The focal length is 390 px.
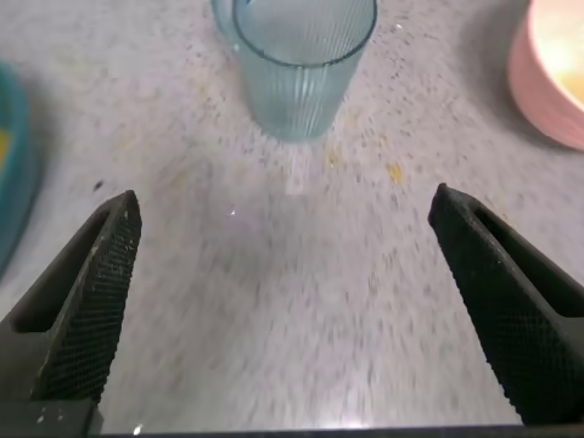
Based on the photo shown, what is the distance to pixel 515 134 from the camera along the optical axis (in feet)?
1.090

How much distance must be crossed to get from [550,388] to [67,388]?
90mm

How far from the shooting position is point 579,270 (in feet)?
1.001

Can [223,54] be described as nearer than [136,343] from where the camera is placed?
No

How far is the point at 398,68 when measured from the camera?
34.5cm

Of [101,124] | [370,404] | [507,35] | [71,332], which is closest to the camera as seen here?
[71,332]

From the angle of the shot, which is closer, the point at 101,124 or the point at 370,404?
the point at 370,404

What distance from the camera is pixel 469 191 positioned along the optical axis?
31.8cm

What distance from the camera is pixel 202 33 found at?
347mm

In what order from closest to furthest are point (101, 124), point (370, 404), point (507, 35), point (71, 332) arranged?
point (71, 332) < point (370, 404) < point (101, 124) < point (507, 35)

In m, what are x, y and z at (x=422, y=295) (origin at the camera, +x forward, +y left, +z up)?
(0.295, -0.094, -0.055)

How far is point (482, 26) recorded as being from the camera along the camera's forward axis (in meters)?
0.359

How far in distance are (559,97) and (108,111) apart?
1.091 ft

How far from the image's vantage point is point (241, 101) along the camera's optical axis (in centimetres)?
33.0

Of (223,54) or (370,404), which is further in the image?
(223,54)

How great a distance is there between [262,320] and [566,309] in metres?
0.222

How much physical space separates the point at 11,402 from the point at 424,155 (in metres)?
0.315

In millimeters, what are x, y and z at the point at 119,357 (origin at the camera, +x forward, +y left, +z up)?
(273, 124, -100)

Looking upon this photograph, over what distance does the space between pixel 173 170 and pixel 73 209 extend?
0.281 ft

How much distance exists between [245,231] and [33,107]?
21.9 cm

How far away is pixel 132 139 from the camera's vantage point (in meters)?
0.318

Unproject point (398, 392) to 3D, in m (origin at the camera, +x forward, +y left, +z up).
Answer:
(0.276, -0.072, -0.119)

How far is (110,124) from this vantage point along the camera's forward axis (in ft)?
1.052
